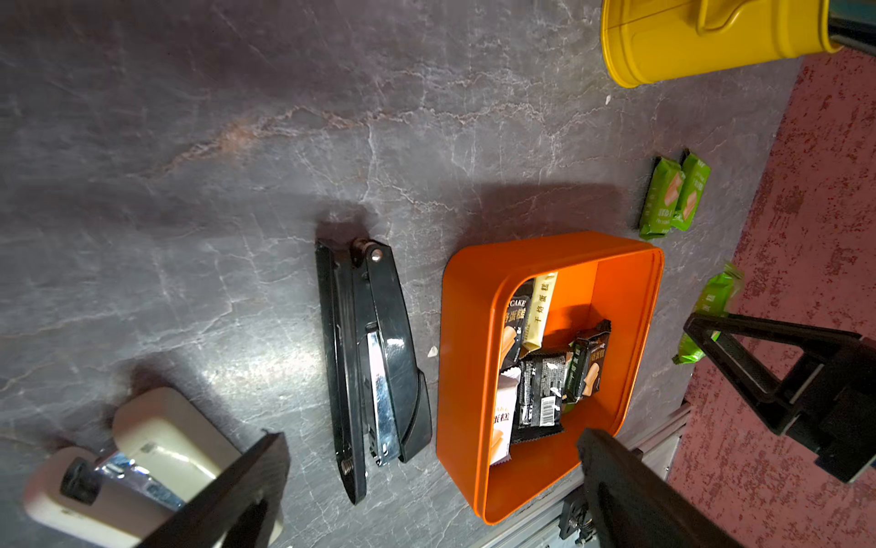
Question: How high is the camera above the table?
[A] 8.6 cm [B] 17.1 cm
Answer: B

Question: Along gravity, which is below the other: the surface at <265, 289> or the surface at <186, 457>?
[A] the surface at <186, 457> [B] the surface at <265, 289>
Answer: B

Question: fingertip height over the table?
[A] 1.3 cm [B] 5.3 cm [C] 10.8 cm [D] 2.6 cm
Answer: C

